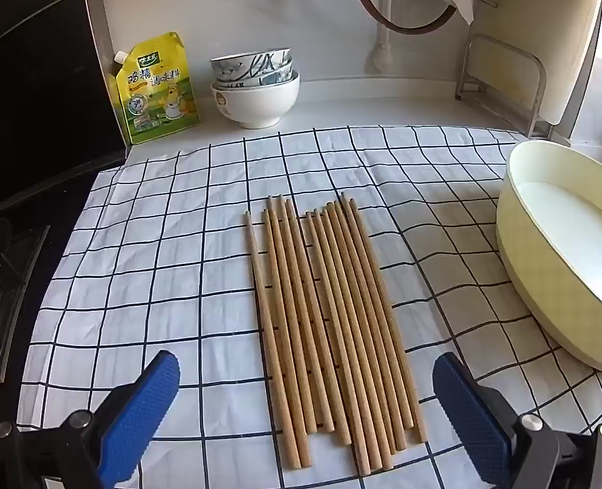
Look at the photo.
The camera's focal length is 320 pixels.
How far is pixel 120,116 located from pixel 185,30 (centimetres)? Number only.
17.6
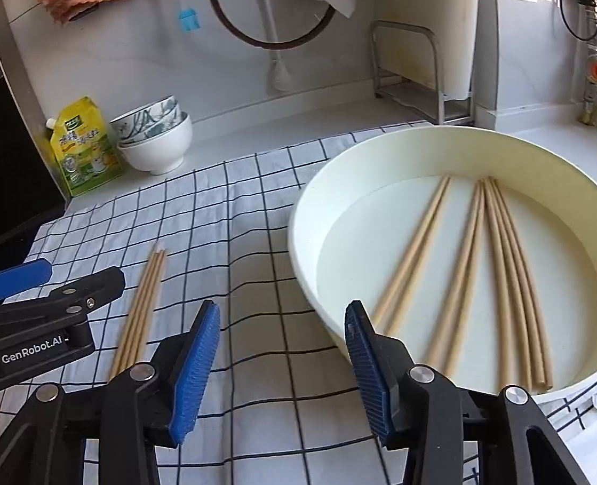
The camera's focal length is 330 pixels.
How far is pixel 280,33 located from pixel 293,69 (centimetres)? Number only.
7.6
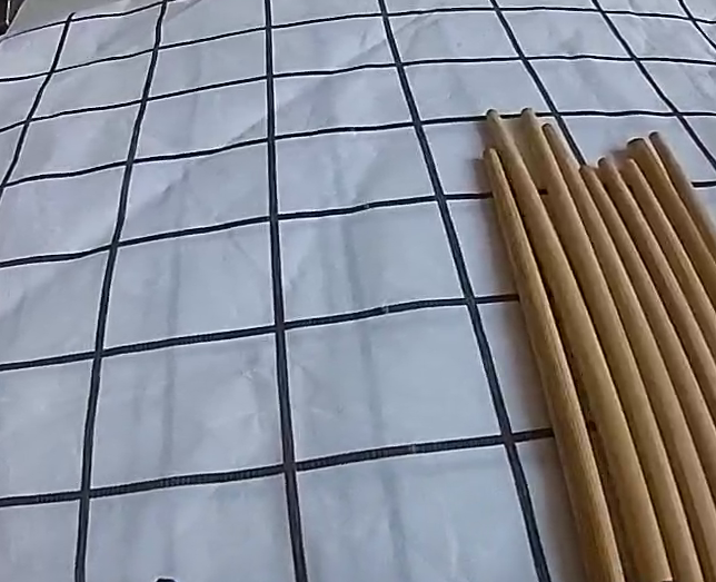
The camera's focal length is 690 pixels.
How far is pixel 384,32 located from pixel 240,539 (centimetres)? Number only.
20.2
